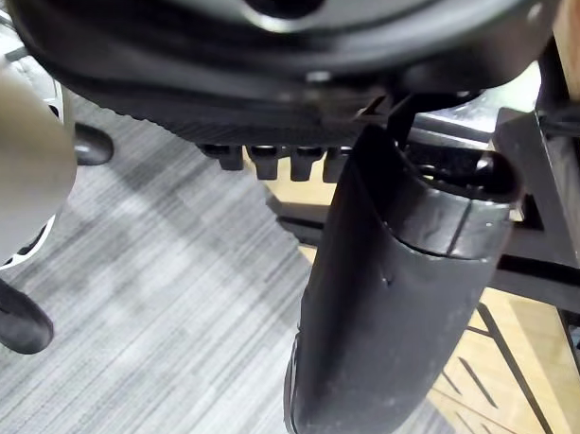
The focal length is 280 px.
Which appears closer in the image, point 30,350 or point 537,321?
point 537,321

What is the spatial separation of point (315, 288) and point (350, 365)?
0.061 feet

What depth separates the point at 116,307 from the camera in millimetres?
612

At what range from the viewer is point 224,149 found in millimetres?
103

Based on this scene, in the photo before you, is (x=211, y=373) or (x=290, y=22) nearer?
(x=290, y=22)

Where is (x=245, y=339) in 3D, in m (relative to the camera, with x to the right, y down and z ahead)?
(-0.117, 0.325, 0.739)

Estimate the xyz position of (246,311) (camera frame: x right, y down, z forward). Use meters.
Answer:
(-0.113, 0.248, 0.734)

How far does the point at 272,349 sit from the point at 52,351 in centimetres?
48.3

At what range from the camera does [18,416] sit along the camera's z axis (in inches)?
21.58

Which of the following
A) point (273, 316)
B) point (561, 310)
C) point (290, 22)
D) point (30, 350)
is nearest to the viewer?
point (290, 22)

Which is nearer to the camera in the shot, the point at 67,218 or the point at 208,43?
the point at 208,43

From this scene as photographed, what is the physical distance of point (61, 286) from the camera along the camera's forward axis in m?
0.569

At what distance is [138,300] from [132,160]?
11.87 inches

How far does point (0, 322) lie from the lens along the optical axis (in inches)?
20.21

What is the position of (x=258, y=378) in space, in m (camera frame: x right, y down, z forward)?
(-0.085, 0.445, 0.763)

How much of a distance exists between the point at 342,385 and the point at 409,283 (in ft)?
0.108

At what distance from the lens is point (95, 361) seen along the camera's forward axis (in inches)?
23.62

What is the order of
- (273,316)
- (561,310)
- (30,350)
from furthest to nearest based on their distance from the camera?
(273,316) → (30,350) → (561,310)

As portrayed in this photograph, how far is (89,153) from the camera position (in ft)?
1.867

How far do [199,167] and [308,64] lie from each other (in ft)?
2.150

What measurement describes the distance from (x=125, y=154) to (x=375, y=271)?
0.662 metres

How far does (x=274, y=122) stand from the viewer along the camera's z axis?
60mm

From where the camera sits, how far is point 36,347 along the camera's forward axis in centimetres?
55.2
